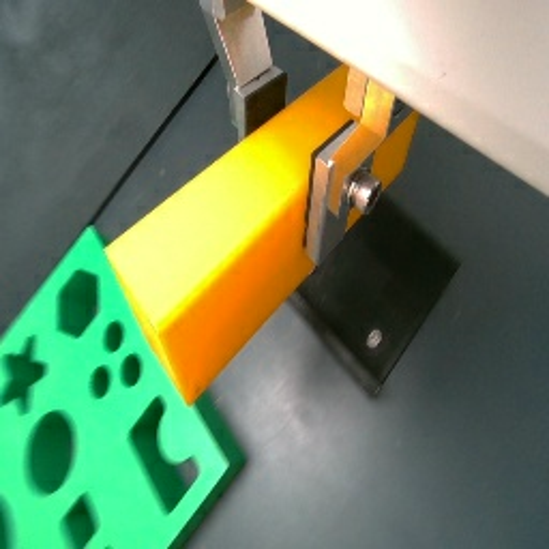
Please report the distance between the lens and the spot at pixel (322, 187).
=> 0.116m
At what distance from the camera does the spot at pixel (31, 530) appear?
=> 0.283m
What distance is there between the spot at pixel (322, 187) and the spot at pixel (86, 50)?
=> 0.360m
Quick one: depth of the spot at pixel (513, 183)?
=> 0.298m
Please report the distance between the lens and the spot at pixel (262, 520).
=> 0.287m
